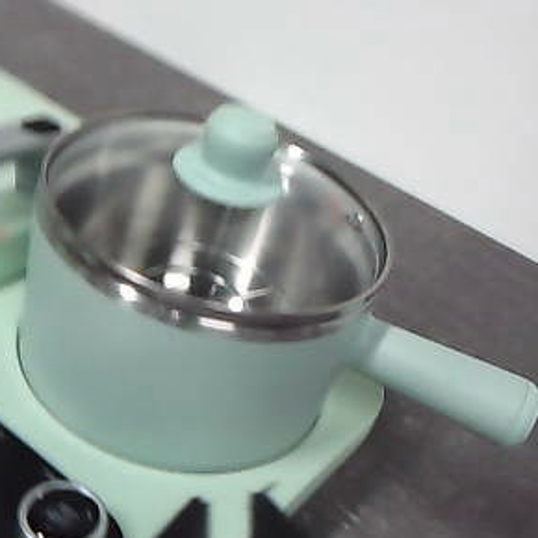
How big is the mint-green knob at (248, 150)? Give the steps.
Actual span ≈ 4.0 cm
Endpoints: (206, 198), (273, 123)
Span in the image = √((273 − 206)² + (198 − 123)²) = 101 px
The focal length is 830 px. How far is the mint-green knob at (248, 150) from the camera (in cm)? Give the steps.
Depth = focal length × actual span ÷ span in the image = 830 × 4.0 ÷ 101 = 32.9 cm
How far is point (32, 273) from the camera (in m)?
0.358
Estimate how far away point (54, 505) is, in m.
0.309
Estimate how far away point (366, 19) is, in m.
0.740
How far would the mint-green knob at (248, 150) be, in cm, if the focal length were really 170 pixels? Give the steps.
Depth = focal length × actual span ÷ span in the image = 170 × 4.0 ÷ 101 = 6.7 cm
